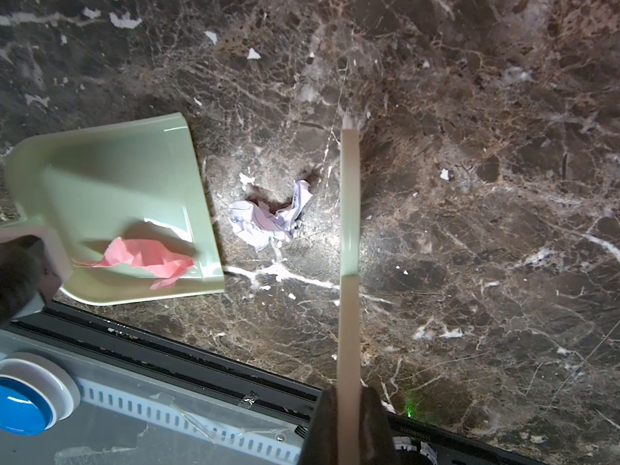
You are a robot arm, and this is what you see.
Of the surface at 179,157 and the surface at 567,86, the one farther from the camera is the surface at 179,157.
Of the surface at 465,119 and the surface at 28,142, nearest the camera position is the surface at 465,119.
Straight-line distance, the surface at 567,86 to the surface at 339,59: 14.3 cm.
The depth of the surface at 563,427 is 26.2 cm.
